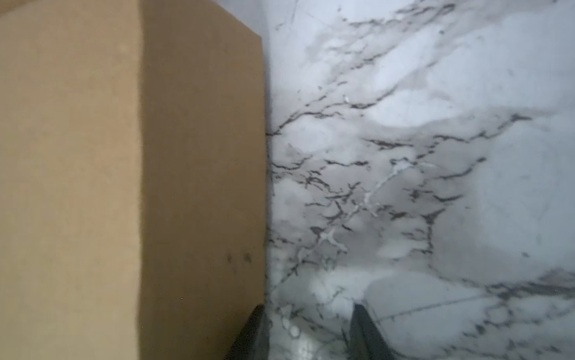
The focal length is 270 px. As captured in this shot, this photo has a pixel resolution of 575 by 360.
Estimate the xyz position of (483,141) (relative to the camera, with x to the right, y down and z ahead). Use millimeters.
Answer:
(64, -12, 81)

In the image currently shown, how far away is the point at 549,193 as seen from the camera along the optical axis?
7.4 centimetres

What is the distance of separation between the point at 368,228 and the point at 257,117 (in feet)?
0.188

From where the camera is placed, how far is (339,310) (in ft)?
0.330

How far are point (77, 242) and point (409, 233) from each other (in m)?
0.097

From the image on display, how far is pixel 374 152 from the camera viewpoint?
96 mm

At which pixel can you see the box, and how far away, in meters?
(65, 188), 0.075 meters

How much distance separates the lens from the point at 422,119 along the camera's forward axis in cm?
8.9

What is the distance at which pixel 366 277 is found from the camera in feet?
0.317

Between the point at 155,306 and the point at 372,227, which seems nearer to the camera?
the point at 155,306

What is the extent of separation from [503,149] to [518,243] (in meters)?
0.028

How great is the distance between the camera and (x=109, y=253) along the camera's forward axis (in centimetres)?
6.8

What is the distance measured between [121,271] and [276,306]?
63 mm

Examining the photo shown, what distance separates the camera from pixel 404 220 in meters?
0.091

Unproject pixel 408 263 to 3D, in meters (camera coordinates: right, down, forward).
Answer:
(0.042, 0.027, 0.091)

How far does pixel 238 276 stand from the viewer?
9.2 cm

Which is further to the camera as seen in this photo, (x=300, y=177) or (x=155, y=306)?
(x=300, y=177)
